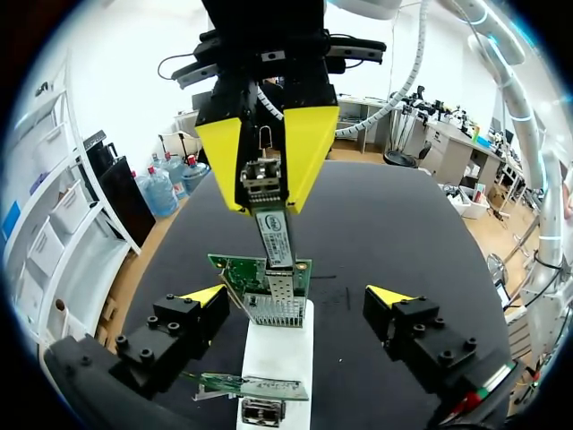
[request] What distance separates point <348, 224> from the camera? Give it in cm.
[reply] 34 centimetres
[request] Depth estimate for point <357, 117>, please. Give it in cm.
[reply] 230 centimetres
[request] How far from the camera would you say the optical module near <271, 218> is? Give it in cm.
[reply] 9 centimetres
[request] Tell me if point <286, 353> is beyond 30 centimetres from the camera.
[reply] nope
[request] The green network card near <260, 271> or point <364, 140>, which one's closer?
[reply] the green network card near <260, 271>
